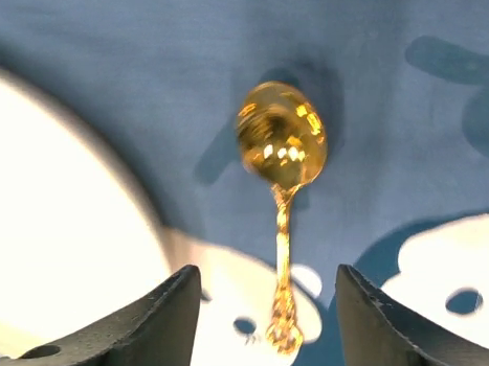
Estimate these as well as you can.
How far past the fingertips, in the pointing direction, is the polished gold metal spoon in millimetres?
approx. 28mm
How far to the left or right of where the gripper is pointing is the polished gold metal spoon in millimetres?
5mm right
